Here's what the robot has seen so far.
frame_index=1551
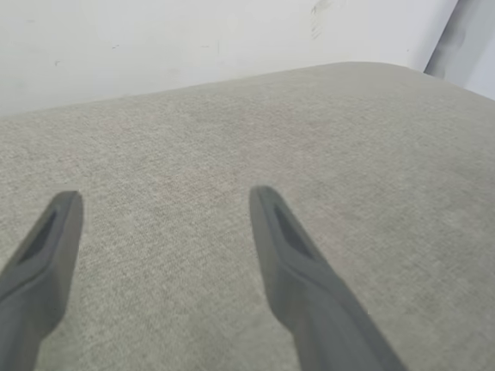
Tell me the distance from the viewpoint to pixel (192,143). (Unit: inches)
10.2 in
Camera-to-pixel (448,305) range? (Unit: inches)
7.6 in
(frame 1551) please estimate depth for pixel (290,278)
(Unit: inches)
3.2 in
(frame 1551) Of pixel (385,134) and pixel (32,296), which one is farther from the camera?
pixel (385,134)
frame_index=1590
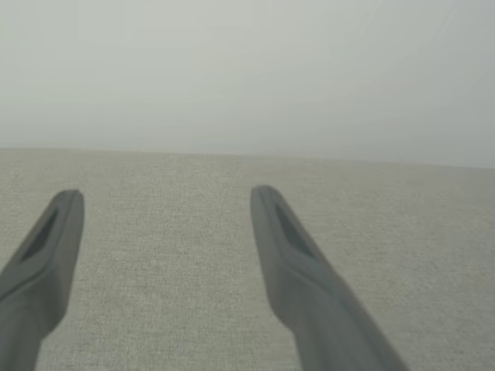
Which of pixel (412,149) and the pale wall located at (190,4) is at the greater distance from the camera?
pixel (412,149)
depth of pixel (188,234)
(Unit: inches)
13.6 in
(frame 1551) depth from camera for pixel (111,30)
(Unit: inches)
17.8 in
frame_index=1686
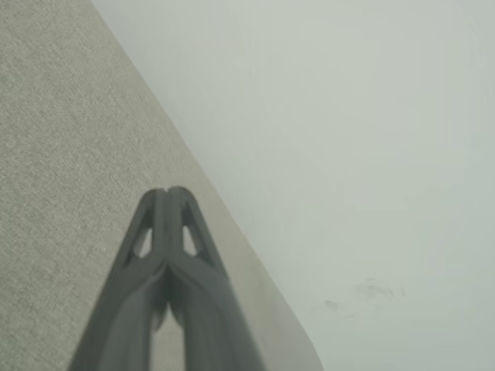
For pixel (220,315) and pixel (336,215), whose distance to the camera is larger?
pixel (336,215)
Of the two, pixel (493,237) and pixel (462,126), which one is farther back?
pixel (493,237)
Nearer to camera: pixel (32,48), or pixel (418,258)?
pixel (32,48)
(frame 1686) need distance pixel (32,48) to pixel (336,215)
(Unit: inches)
25.4 in
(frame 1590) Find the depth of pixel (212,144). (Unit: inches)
26.7 in
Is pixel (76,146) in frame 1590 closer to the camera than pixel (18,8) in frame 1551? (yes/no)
no
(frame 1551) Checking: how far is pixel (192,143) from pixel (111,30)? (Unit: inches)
10.6 in
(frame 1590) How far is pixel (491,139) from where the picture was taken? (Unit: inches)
28.2 in
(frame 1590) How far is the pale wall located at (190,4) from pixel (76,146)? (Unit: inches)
11.4 in
